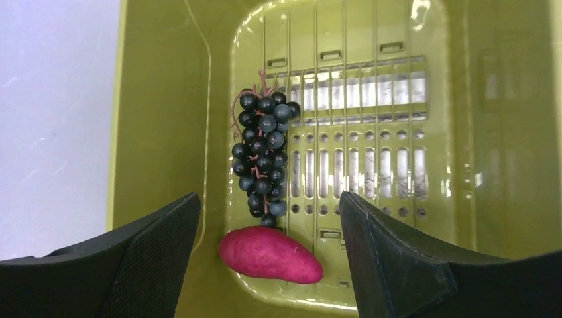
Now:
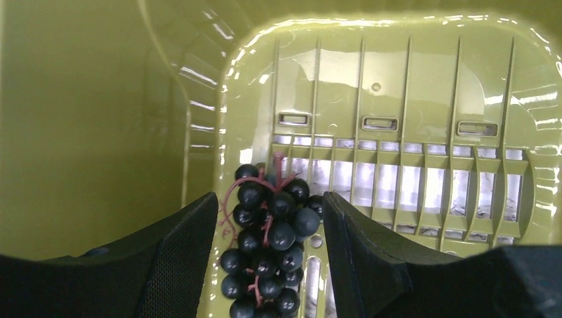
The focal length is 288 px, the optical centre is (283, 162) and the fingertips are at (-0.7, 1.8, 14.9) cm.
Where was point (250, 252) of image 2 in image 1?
[250, 139]
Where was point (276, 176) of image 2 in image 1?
[263, 87]
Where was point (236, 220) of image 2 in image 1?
[241, 122]
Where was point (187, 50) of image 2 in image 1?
[212, 28]
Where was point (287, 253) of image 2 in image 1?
[272, 134]
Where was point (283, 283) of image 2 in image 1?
[273, 160]
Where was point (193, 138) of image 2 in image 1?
[213, 86]
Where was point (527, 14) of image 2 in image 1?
out of view
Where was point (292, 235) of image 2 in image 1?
[274, 121]
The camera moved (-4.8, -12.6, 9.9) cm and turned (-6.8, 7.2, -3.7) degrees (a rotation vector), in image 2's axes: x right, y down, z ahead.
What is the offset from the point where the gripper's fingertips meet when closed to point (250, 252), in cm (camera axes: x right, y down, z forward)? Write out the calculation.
Same point in image 1: (250, 139)
Lens distortion: small
Corrected for the turn = (250, 139) rotated by (6.8, -7.2, 3.7) degrees = (214, 100)
Parallax in y = 100 - 252 = -152 px
Pixels from centre = 100 - 162 = -62 px
Depth = (focal length * move down - pixels from centre * move ahead) / parallax = (288 * (-12.6) - (-62) * 9.9) / (-152) = (-3628.8 - (-613.8)) / (-152) = -3015 / (-152) = 19.8 cm
Right of the camera = (x - centre x) * depth / focal length = (250 - 283) * 19.8 / 288 = -2.3 cm
Down from the camera = (y - centre y) * depth / focal length = (252 - 162) * 19.8 / 288 = 6.2 cm
Offset = (right, down, depth) - fingertips = (-2.3, 6.2, 19.8) - (-0.7, 1.8, 14.9) = (-1.6, 4.4, 4.9) cm
Between the fingers? no
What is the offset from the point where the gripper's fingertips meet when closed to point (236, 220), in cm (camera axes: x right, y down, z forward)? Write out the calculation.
Same point in image 1: (241, 122)
Lens distortion: small
Corrected for the turn = (241, 122) rotated by (6.8, -7.2, 3.7) degrees = (206, 81)
Parallax in y = 81 - 220 = -139 px
Pixels from centre = 81 - 162 = -81 px
Depth = (focal length * move down - pixels from centre * move ahead) / parallax = (288 * (-12.6) - (-81) * 9.9) / (-139) = (-3628.8 - (-801.9)) / (-139) = -2826.9 / (-139) = 20.3 cm
Right of the camera = (x - centre x) * depth / focal length = (236 - 283) * 20.3 / 288 = -3.3 cm
Down from the camera = (y - centre y) * depth / focal length = (220 - 162) * 20.3 / 288 = 4.1 cm
Offset = (right, down, depth) - fingertips = (-3.3, 4.1, 20.3) - (-0.7, 1.8, 14.9) = (-2.6, 2.3, 5.4) cm
Between the fingers? no
